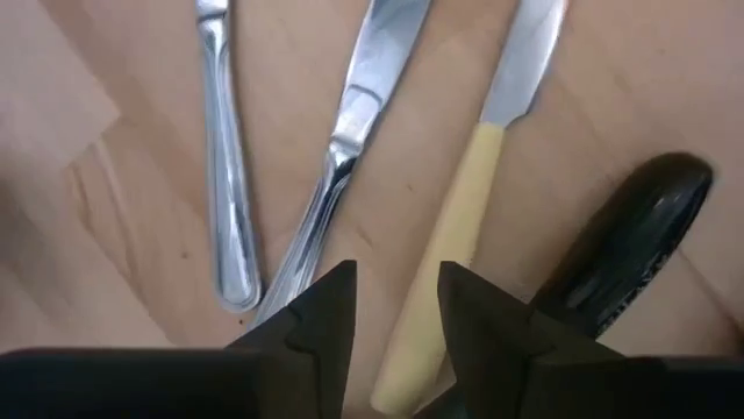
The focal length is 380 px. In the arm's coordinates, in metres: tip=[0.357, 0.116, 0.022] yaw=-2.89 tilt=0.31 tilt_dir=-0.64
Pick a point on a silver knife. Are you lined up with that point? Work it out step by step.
Silver knife: pixel (393, 19)
Where the gripper would land: (413, 253)
Offset right in the image: about -0.008 m
Offset up in the image: about 0.082 m
Image right, in the arm's axes = (cos(yaw), sin(yaw)) = (cos(-2.89), sin(-2.89)) = (-0.969, -0.249)
Image up, in the arm's axes = (-sin(yaw), cos(yaw)) = (0.249, -0.969)
Move = offset right * image right + offset up * image up = -0.008 * (-0.969, -0.249) + 0.082 * (0.249, -0.969) = (0.028, -0.077) m
New position = tip + move = (0.357, 0.116) + (0.028, -0.077) = (0.385, 0.039) m
Distance to move = sqrt(0.028^2 + (-0.077)^2) = 0.082 m
Lined up (within 0.02 m)? 0.082 >= 0.02, so no
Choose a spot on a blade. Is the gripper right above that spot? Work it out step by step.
Blade: pixel (538, 18)
Where the gripper would land: (413, 253)
Offset right in the image: about 0.039 m
Offset up in the image: about 0.080 m
Image right, in the arm's axes = (cos(yaw), sin(yaw)) = (cos(-2.89), sin(-2.89)) = (-0.969, -0.249)
Image up, in the arm's axes = (-sin(yaw), cos(yaw)) = (0.249, -0.969)
Move = offset right * image right + offset up * image up = 0.039 * (-0.969, -0.249) + 0.080 * (0.249, -0.969) = (-0.018, -0.087) m
New position = tip + move = (0.357, 0.116) + (-0.018, -0.087) = (0.339, 0.029) m
Distance to move = sqrt((-0.018)^2 + (-0.087)^2) = 0.089 m
Lined up (within 0.02 m)? 0.089 >= 0.02, so no
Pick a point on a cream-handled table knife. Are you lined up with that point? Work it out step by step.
Cream-handled table knife: pixel (414, 356)
Where the gripper would land: (413, 253)
Offset right in the image: about 0.002 m
Offset up in the image: about -0.033 m
Image right, in the arm's axes = (cos(yaw), sin(yaw)) = (cos(-2.89), sin(-2.89)) = (-0.969, -0.249)
Image up, in the arm's axes = (-sin(yaw), cos(yaw)) = (0.249, -0.969)
Move = offset right * image right + offset up * image up = 0.002 * (-0.969, -0.249) + (-0.033) * (0.249, -0.969) = (-0.010, 0.031) m
New position = tip + move = (0.357, 0.116) + (-0.010, 0.031) = (0.347, 0.147) m
Distance to move = sqrt((-0.010)^2 + 0.031^2) = 0.033 m
Lined up (within 0.02 m)? 0.033 >= 0.02, so no
